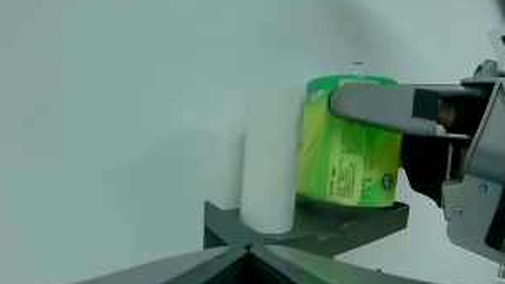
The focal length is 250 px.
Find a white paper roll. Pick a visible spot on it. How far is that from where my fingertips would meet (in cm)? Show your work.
Where the fingertips would meet: pixel (267, 232), depth: about 11.0 cm
White paper roll: pixel (274, 120), depth: about 16.9 cm
Forward = object depth - fingertip depth = 16.9 - 11.0 = 5.9 cm
Right of the fingertips: about 0.8 cm
Down from the fingertips: about -5.1 cm
Straight-line distance = sqrt(forward^2 + right^2 + down^2) = sqrt(5.9^2 + 0.8^2 + (-5.1)^2) = 7.8 cm
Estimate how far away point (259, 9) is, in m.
0.243
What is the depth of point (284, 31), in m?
0.258
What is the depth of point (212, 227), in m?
0.190
